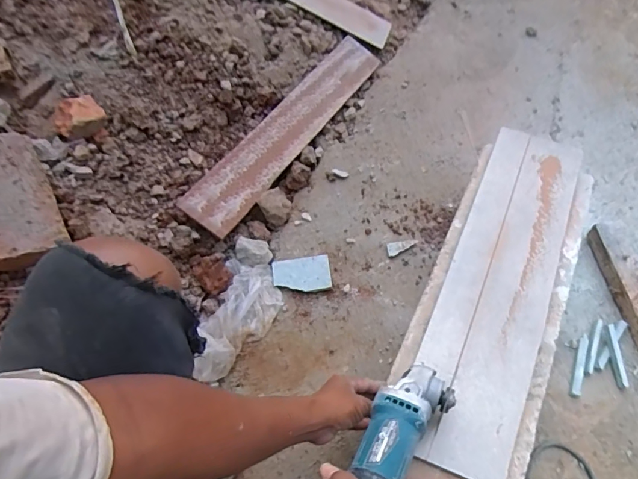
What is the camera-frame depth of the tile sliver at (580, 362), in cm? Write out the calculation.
Opposite edges: (585, 334), (574, 397)
Actual span across the view ≈ 10.2 cm
Span in the image = √((585 - 574)² + (397 - 334)²) = 64 px
Focal length ≈ 440 px
Distance = focal length × actual span / span in the image = 440 × 10.2 / 64 = 70.1 cm
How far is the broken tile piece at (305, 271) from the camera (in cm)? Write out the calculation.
Opposite edges: (272, 279), (330, 272)
Actual span across the view ≈ 10.5 cm
Span in the image = √((330 - 272)² + (279 - 272)²) = 58 px
Distance = focal length × actual span / span in the image = 440 × 10.5 / 58 = 79.7 cm
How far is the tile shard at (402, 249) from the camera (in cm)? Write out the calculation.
Opposite edges: (386, 247), (416, 244)
Actual span across the view ≈ 5.7 cm
Span in the image = √((416 - 386)² + (247 - 244)²) = 30 px
Distance = focal length × actual span / span in the image = 440 × 5.7 / 30 = 83.6 cm
